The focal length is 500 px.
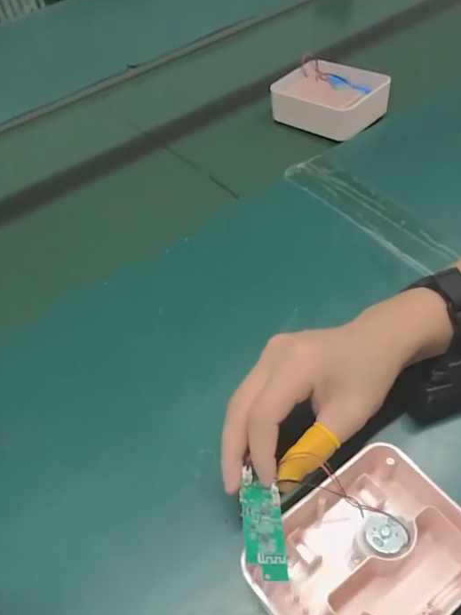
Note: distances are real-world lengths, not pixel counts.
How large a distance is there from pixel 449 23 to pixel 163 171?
1.893 ft

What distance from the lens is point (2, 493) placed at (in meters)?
0.46

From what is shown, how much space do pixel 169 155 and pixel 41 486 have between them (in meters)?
0.43

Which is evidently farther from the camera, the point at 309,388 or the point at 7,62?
the point at 7,62

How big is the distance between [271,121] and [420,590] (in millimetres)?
585

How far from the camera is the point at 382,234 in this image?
0.52 m

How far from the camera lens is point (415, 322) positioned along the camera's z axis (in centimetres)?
34.2

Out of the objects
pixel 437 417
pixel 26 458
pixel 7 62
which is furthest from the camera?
pixel 7 62

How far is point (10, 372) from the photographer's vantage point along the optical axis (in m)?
0.49

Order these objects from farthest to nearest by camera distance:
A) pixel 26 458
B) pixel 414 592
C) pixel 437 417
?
pixel 26 458 → pixel 437 417 → pixel 414 592

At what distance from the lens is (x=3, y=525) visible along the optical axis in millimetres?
451

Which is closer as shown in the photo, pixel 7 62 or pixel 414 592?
pixel 414 592

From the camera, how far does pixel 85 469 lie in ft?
1.59

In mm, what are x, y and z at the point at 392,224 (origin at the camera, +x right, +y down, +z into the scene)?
(164, -81, 526)

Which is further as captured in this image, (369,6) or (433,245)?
(369,6)

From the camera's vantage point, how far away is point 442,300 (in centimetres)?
34.7

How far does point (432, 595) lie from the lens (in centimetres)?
28.9

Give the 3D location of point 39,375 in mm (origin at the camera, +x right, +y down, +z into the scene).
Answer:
(-189, 69, 492)

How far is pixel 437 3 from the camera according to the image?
85.9cm

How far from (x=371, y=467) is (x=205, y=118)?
20.93 inches

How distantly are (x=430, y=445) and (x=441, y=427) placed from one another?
0.02m

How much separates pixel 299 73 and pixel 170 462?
0.52 meters

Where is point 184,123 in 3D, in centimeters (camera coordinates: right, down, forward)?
(-6.2, -24.0, 70.5)
